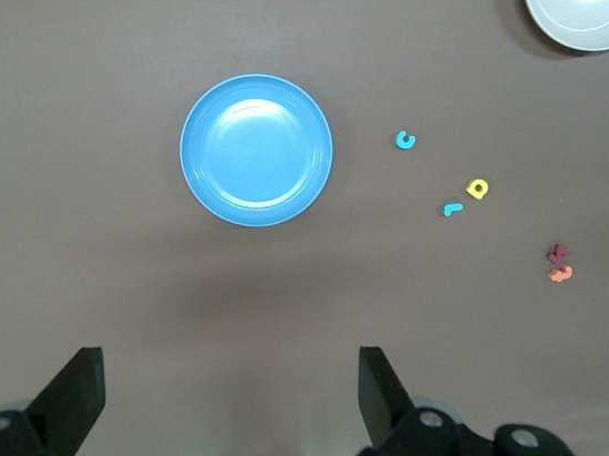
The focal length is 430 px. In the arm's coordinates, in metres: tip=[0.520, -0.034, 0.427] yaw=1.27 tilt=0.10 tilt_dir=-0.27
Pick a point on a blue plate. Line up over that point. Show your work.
Blue plate: at (254, 144)
Where the gripper would land: (251, 179)
Error right in the picture ≈ 0.005 m
Error up in the picture ≈ 0.047 m
Picture right, in the arm's axes = (cos(yaw), sin(yaw)) = (cos(1.27), sin(1.27)) = (0.296, 0.955)
Picture up, in the arm's axes = (-sin(yaw), cos(yaw)) = (-0.955, 0.296)
Move = error right · picture right + error up · picture up = 0.005 · (0.296, 0.955) + 0.047 · (-0.955, 0.296) = (-0.043, 0.019) m
Target = tip + move = (0.520, -0.034) + (-0.043, 0.019) = (0.477, -0.015) m
Length of the move = √((-0.043)² + 0.019²) = 0.047 m
Lined up already (within 0.02 m)? 0.047 ≥ 0.02, so no
